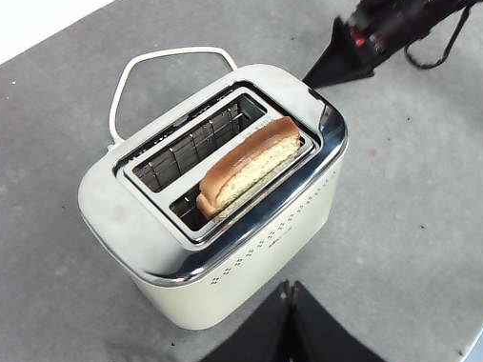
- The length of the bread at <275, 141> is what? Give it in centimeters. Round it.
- 11 cm
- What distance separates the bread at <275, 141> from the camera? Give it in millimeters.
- 367 mm
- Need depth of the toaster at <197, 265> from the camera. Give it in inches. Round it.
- 14 in
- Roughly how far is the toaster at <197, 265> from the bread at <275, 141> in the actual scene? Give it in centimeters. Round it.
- 12 cm
